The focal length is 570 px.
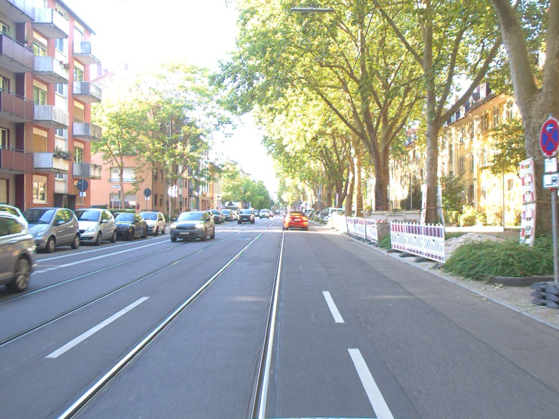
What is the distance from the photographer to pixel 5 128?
32436mm

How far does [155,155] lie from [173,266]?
45.6 meters

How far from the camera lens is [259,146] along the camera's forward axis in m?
65.4

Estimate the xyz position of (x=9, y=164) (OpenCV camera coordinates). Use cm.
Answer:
(-1410, -224, 3030)

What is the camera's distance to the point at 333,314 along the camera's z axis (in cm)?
842

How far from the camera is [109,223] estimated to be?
90.0ft

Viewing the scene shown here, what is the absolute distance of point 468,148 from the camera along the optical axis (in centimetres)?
5576

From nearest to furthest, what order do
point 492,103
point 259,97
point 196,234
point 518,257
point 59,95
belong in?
point 518,257, point 196,234, point 259,97, point 59,95, point 492,103

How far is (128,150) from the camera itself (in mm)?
57108

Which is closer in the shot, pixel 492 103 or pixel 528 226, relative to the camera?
pixel 528 226

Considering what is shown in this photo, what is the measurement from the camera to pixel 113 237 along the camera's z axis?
2827 cm

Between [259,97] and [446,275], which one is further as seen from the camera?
[259,97]

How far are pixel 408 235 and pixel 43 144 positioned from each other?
2606 centimetres

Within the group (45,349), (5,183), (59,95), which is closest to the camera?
(45,349)

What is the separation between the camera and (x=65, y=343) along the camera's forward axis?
6701 millimetres

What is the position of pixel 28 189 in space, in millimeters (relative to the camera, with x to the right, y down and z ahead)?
(-14760, -1149, 34109)

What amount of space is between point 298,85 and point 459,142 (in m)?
28.0

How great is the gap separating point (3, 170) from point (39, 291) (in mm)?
21712

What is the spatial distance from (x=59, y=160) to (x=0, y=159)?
5.84m

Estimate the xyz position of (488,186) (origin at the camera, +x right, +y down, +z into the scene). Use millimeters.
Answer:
(18134, -1913, 48743)

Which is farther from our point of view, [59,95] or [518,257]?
[59,95]

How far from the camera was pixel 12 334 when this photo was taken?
7320mm

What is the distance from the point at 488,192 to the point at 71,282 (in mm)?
42842
